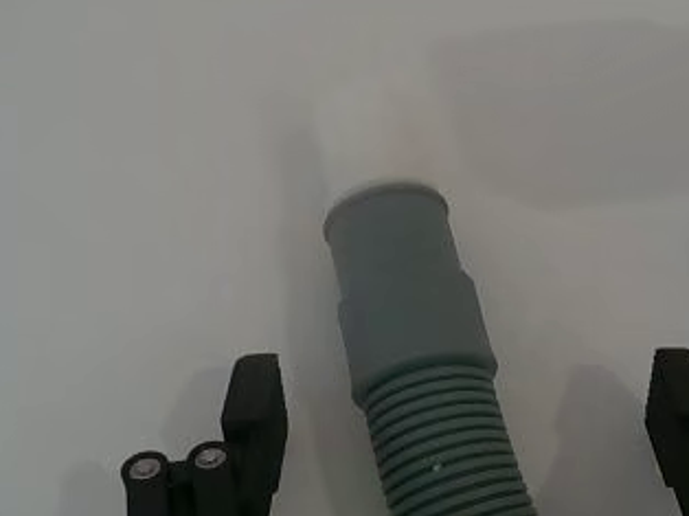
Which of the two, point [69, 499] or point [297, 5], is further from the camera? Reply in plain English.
The more distant is point [297, 5].
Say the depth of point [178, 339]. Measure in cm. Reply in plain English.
About 18.3 cm from the camera.
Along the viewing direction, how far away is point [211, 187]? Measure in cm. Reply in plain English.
Its depth is about 19.8 cm.
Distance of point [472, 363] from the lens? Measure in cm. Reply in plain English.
15.0 cm or so.
